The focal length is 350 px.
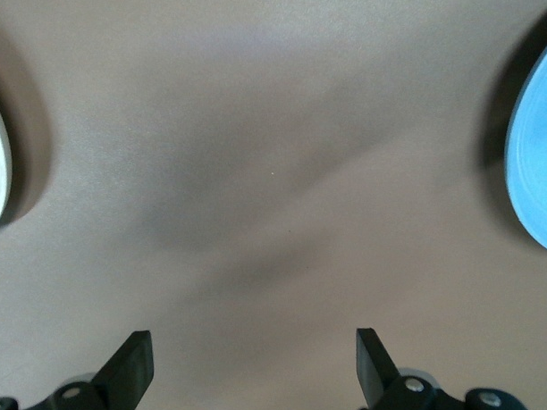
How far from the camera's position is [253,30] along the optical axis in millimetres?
200

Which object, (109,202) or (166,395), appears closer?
(109,202)

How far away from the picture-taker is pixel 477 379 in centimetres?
31.2

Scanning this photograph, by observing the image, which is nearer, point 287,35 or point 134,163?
point 287,35

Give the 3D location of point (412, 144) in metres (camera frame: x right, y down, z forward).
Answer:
(0.090, -0.039, 0.223)

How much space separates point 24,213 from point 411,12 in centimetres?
29.5

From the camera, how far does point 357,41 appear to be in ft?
0.655

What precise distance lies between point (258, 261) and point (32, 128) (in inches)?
7.08

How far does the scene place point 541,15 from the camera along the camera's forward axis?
0.189m

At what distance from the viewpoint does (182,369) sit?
32.3 cm

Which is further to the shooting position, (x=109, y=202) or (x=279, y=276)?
(x=279, y=276)

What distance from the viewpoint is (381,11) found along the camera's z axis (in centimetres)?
19.3

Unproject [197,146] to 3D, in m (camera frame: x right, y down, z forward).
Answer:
(-0.050, -0.039, 0.231)

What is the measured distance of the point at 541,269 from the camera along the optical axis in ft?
0.849

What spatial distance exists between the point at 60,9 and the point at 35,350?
0.963 feet

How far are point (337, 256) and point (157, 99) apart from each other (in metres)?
0.167

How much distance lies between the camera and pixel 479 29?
0.636 feet
